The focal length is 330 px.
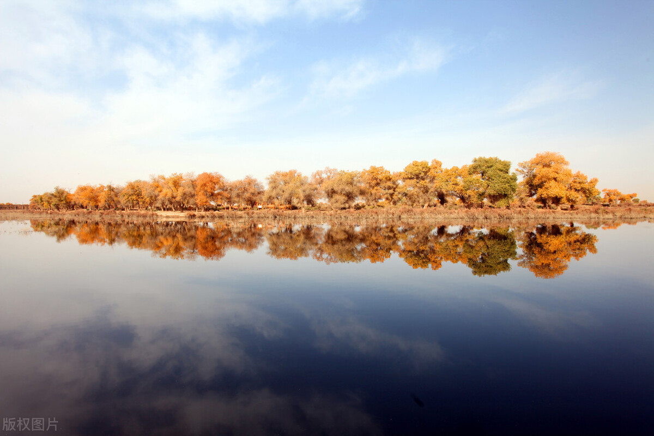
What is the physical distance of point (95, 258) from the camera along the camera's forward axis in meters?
18.3

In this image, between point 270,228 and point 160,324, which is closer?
point 160,324

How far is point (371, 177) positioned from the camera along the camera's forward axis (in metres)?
67.9

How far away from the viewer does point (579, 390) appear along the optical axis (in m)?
5.33

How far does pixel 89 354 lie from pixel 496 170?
6385cm

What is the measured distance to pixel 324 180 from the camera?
78.1 metres

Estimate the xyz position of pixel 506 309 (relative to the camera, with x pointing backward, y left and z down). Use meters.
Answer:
(-9.23, -4.96, 2.52)

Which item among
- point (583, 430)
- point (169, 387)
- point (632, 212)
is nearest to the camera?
point (583, 430)

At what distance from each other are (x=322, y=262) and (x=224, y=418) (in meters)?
11.7

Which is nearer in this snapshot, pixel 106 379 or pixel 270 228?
pixel 106 379

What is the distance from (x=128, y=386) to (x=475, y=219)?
49.6 metres

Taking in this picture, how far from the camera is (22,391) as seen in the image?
17.8 feet

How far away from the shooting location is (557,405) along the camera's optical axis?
497 cm

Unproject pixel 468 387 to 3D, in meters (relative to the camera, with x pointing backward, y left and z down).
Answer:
(-5.38, -2.29, 2.73)

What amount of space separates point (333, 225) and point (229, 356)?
36.0m

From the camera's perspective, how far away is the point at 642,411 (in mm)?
4820

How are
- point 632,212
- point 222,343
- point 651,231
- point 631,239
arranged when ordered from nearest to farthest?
point 222,343 → point 631,239 → point 651,231 → point 632,212

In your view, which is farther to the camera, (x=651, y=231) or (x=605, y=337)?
(x=651, y=231)

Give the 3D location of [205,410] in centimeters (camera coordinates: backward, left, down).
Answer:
(-489, 178, 282)

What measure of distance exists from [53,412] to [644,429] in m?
8.28

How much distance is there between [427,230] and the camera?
3375 centimetres

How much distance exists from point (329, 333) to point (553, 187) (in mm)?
57409

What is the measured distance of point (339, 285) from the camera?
11.9m
